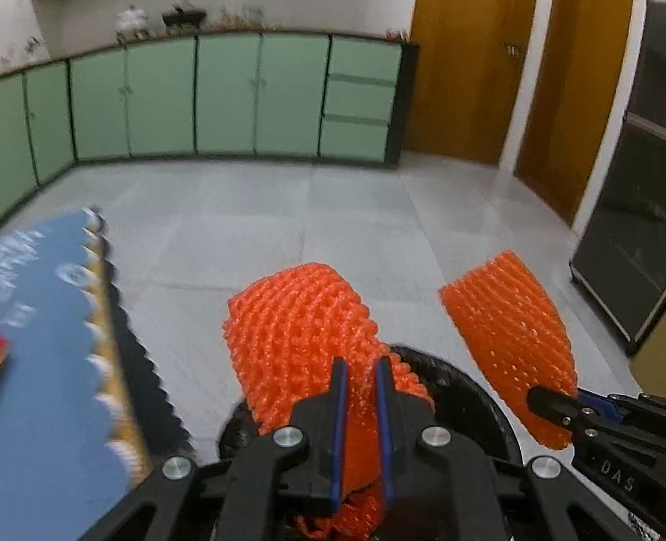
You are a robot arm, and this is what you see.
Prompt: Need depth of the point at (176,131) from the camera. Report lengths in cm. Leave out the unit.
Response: 188.6

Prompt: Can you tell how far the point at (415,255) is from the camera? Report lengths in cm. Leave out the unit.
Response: 130.5

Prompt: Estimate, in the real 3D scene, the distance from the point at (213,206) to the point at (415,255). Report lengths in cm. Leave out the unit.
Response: 89.3

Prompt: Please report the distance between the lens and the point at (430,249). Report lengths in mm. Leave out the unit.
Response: 1353

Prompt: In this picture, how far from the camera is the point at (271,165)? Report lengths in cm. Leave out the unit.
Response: 198.8

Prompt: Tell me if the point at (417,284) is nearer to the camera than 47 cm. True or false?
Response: false

